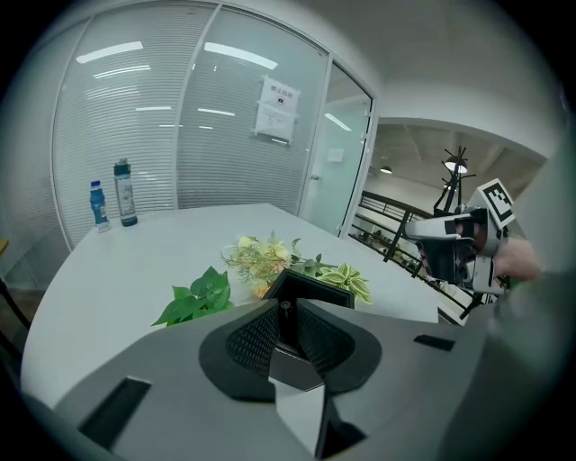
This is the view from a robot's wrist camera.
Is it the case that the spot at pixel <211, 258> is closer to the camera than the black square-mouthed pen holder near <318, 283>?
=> No
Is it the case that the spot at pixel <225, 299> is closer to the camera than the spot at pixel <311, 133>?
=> Yes
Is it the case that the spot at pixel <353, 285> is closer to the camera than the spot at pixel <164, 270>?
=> Yes
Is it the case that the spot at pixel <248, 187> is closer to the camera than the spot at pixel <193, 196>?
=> No
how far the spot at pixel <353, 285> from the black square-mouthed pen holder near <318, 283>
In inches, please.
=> Around 3.9 inches, point to point.
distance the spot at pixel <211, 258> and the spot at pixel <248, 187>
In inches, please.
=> Approximately 33.1 inches.
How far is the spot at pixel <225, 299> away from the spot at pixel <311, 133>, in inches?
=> The distance is about 55.7 inches.
